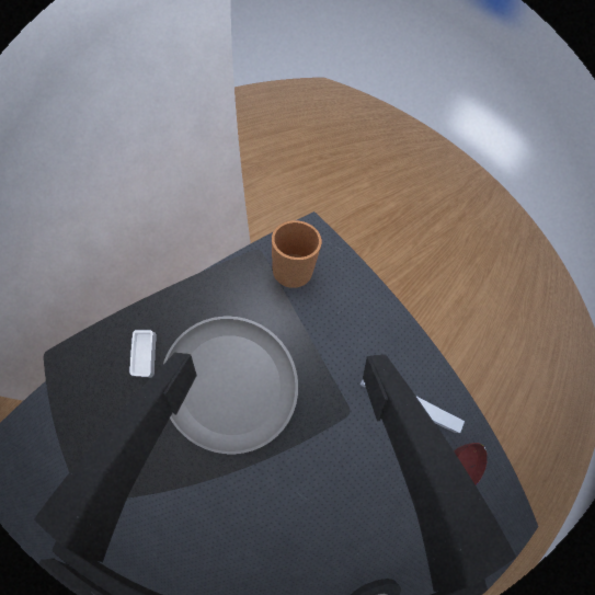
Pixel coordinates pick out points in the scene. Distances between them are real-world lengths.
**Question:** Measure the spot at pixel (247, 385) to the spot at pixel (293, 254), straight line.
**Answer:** 21.3 cm

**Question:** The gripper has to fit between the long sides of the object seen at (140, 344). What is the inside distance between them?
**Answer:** 3.0 cm

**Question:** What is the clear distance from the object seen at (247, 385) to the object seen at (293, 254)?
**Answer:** 7.6 cm

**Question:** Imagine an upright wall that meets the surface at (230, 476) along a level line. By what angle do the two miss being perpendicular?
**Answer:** 2 deg

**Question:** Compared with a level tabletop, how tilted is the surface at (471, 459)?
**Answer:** 1 deg

